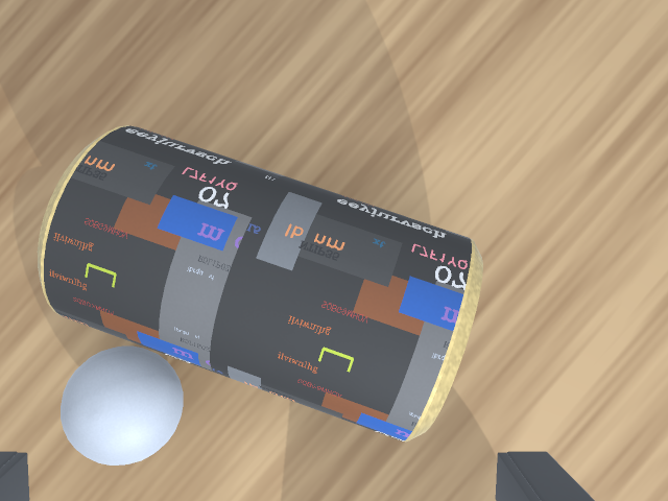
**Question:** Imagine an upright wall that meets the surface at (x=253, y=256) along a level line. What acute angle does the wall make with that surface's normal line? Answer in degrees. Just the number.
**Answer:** 8

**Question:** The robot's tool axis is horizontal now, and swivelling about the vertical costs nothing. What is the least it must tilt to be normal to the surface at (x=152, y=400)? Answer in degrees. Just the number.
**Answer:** 39

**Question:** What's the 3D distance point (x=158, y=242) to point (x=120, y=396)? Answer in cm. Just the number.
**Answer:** 5.8

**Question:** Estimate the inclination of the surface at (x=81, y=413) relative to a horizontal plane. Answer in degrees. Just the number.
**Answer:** 16

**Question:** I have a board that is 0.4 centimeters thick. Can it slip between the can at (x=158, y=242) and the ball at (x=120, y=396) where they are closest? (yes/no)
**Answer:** Yes.

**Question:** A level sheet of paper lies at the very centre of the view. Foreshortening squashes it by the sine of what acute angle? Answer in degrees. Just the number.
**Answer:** 85

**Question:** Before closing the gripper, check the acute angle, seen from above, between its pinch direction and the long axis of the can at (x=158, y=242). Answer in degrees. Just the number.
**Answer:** 19

